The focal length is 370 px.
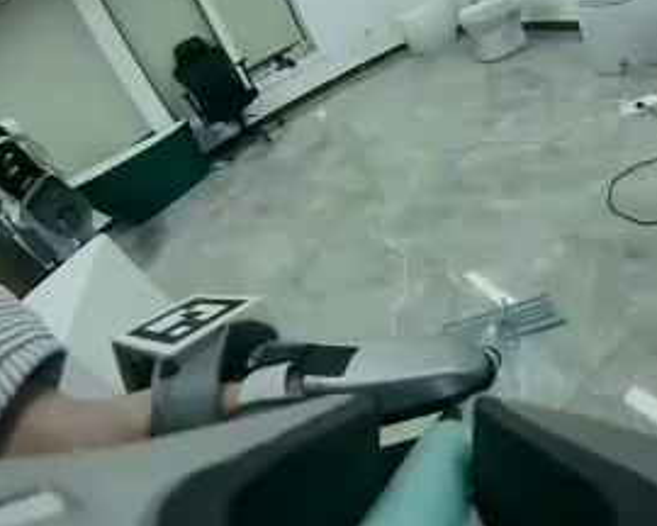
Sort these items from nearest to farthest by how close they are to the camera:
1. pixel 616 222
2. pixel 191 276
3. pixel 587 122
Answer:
pixel 616 222, pixel 587 122, pixel 191 276

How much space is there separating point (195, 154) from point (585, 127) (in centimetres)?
315.7

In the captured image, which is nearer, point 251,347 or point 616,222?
point 251,347

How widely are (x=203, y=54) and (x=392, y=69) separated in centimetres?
189.6

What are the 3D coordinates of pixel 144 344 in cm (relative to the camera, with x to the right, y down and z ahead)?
(-9.6, 4.3, 19.2)

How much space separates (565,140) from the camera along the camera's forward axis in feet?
4.39

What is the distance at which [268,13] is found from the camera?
3464 millimetres

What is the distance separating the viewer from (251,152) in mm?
3333

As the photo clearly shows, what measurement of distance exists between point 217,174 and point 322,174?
1.49 meters

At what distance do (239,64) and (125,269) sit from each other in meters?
2.69

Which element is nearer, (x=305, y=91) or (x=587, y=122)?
(x=587, y=122)

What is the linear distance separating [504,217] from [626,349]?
658 millimetres

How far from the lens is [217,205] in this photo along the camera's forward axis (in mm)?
2733

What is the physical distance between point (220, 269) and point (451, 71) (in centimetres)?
228.5

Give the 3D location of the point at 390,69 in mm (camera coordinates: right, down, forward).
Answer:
(566, -1978, 3413)

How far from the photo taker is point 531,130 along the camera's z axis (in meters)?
1.52

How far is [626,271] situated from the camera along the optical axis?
81.8 cm

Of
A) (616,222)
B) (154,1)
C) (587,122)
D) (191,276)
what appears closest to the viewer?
(616,222)

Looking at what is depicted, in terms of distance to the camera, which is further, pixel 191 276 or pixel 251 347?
pixel 191 276

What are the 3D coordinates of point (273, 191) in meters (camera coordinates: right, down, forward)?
(-0.365, -0.460, 2.414)

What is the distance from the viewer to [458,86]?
2.32m

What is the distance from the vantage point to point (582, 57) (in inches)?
71.99

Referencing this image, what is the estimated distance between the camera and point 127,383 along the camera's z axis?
212mm
